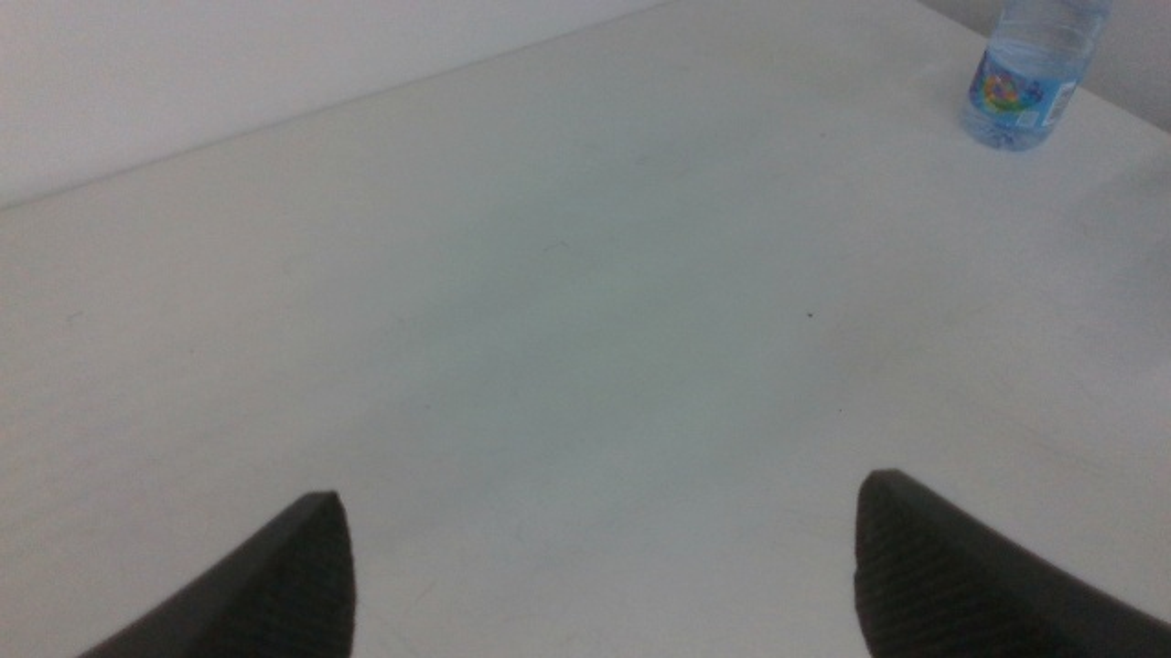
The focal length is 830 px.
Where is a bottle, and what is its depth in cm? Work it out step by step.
Pixel: (1029, 74)
Endpoints: (985, 47), (1078, 84)
Apparent size = sqrt((1078 - 985)**2 + (84 - 47)**2) = 100 px
Real size ~ 6.3 cm
Depth = focal length * real size / apparent size = 830 * 6.3 / 100 = 52.3 cm
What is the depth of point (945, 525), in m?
0.098
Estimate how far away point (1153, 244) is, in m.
0.528
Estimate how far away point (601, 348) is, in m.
0.467
